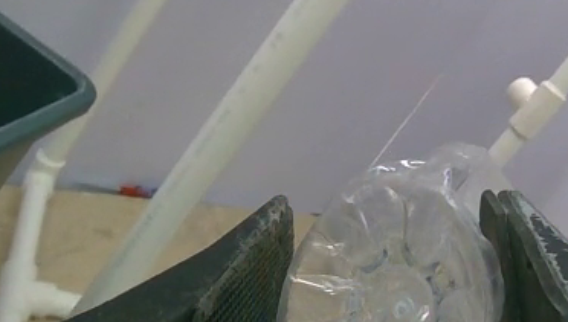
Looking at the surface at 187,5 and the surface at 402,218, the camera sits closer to the surface at 402,218.
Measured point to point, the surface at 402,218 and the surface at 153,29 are 0.75 metres apart.
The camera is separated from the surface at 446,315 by 0.12 metres.
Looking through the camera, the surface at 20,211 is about 0.82 metres away.
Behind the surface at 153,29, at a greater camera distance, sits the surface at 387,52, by 0.18 metres.
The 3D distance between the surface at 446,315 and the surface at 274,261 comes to 0.03 metres.
